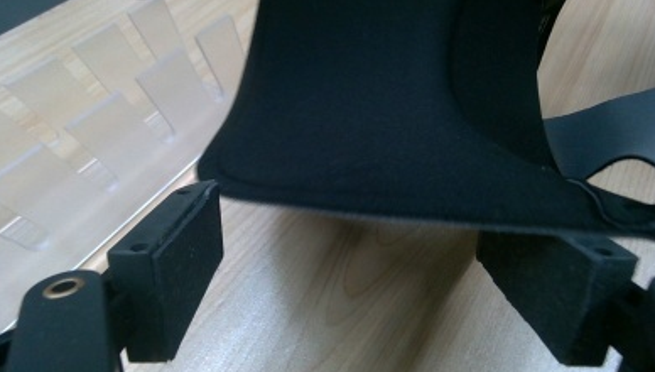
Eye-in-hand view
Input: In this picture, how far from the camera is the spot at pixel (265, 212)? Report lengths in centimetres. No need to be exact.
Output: roughly 20 cm
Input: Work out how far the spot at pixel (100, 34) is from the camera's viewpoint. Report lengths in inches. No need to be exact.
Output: roughly 8 in
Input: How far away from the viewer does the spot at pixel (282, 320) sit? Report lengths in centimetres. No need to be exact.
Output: roughly 16 cm
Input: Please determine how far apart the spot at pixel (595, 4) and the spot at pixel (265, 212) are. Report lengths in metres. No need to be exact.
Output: roughly 0.30 m
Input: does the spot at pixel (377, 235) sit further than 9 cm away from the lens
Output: yes
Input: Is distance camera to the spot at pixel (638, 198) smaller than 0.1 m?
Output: no
